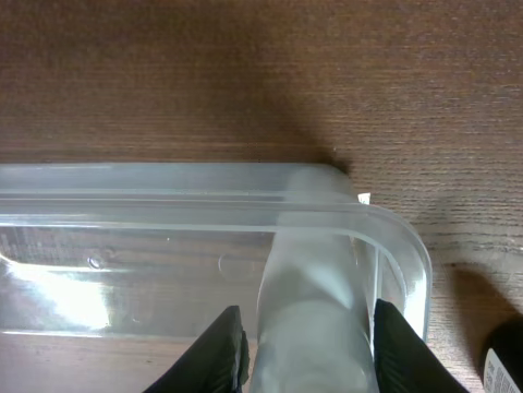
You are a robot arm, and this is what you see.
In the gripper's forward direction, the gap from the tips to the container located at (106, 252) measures 4.1 inches.
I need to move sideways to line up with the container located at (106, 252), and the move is 4.4 inches left.
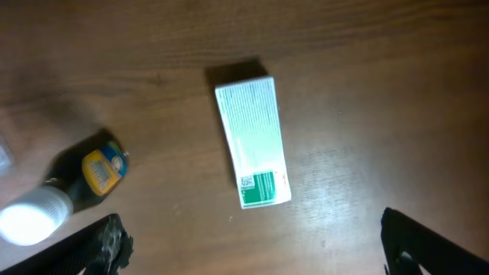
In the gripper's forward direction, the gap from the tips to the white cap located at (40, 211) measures 1.7 inches.
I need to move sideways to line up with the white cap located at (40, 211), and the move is 4.8 inches left.
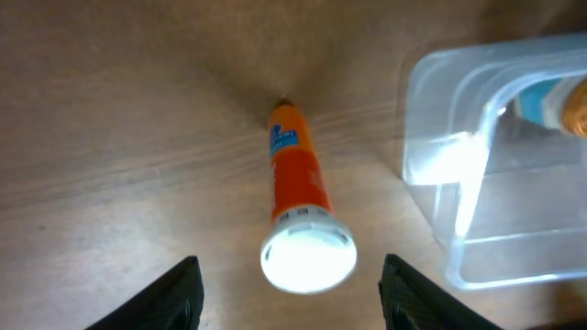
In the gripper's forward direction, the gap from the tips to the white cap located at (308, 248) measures 0.5 inches.
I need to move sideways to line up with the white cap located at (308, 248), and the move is 0.2 inches right.
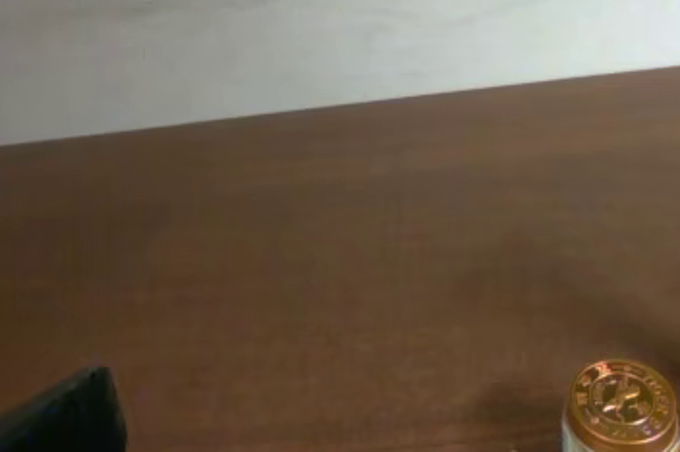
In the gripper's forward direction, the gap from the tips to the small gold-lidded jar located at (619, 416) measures 3.6 inches.
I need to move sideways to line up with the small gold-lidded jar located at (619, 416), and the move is 2.6 inches right.
